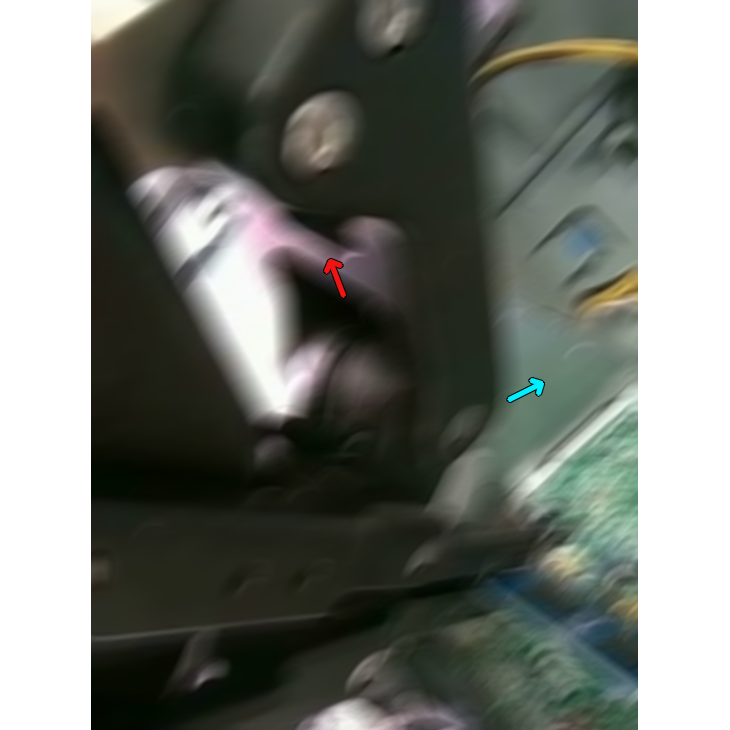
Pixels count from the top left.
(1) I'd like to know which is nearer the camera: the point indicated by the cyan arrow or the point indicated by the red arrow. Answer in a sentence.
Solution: Between the point indicated by the cyan arrow and the point indicated by the red arrow, the one more in the foreground is the point indicated by the red arrow.
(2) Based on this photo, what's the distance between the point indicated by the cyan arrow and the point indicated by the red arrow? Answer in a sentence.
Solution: distance from the point indicated by the cyan arrow to the point indicated by the red arrow is roughly 10.8 inches
